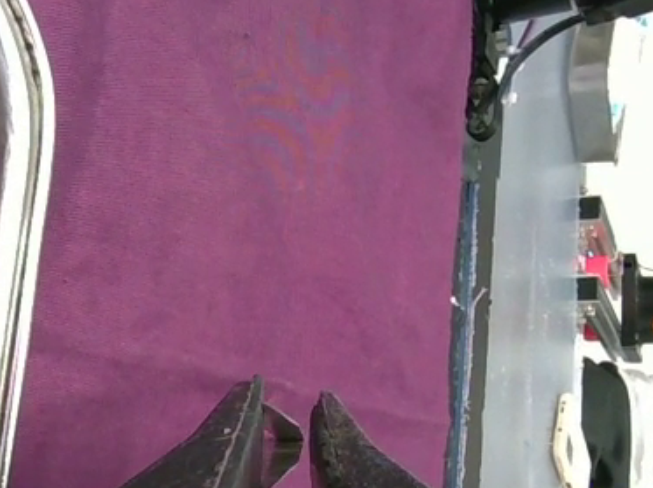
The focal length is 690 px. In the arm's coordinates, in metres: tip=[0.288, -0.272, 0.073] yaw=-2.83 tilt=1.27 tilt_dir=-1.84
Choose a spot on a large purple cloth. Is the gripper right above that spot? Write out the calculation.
Large purple cloth: at (261, 51)
Where the gripper would land: (98, 398)
Offset right in the picture ~ 0.070 m
Offset up in the picture ~ 0.119 m
Picture right, in the arm's axes = (cos(yaw), sin(yaw)) = (cos(-2.83), sin(-2.83)) = (-0.952, -0.307)
Picture up, in the arm's axes = (-sin(yaw), cos(yaw)) = (0.307, -0.952)
Move = offset right * picture right + offset up * picture up = 0.070 * (-0.952, -0.307) + 0.119 * (0.307, -0.952) = (-0.030, -0.135) m
Goal = tip + move = (0.288, -0.272) + (-0.030, -0.135) = (0.258, -0.407) m
Distance to move = sqrt((-0.030)**2 + (-0.135)**2) = 0.138 m
Lined up (within 0.02 m)? 0.138 >= 0.02, so no
